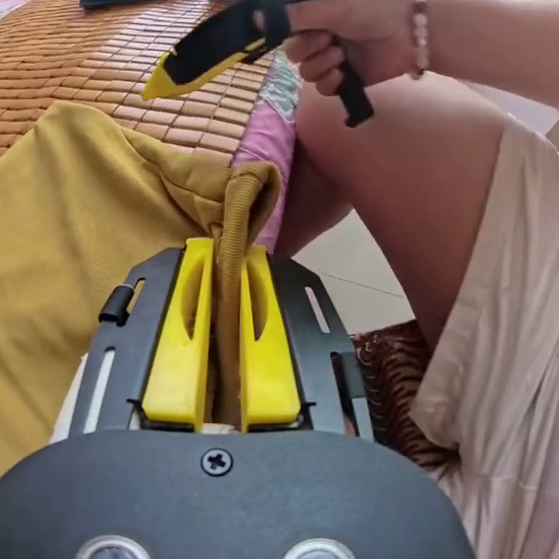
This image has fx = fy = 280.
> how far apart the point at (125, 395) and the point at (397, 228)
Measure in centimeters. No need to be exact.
Approx. 29 cm.
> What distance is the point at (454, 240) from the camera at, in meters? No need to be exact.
Approx. 0.23 m.
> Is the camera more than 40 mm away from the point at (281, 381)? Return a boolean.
True
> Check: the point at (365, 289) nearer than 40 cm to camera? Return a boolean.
False
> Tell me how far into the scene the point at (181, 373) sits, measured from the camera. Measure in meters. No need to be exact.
Approx. 0.07 m.
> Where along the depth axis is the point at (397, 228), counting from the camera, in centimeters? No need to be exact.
Approx. 28 cm.
